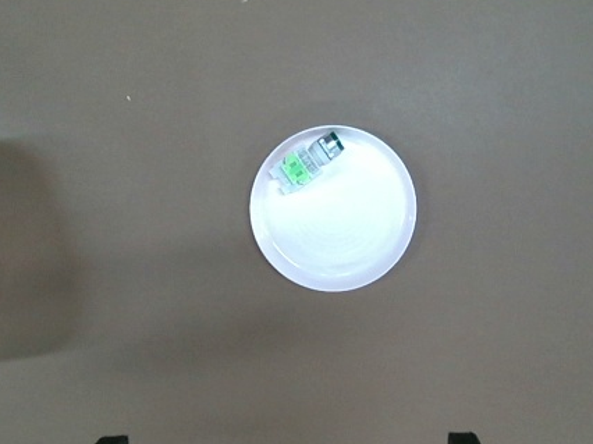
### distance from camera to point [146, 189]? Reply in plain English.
Close to 63.0 cm.

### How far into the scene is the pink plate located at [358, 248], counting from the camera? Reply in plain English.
61.4 cm or so.

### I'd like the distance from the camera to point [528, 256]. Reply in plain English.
The depth is 60.2 cm.

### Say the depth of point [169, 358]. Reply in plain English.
Close to 64.9 cm.

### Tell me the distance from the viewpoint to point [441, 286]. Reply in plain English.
Somewhere near 61.4 cm.

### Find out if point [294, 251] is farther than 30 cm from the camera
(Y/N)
Y.

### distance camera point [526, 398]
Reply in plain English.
The camera is 61.9 cm from point [526, 398].

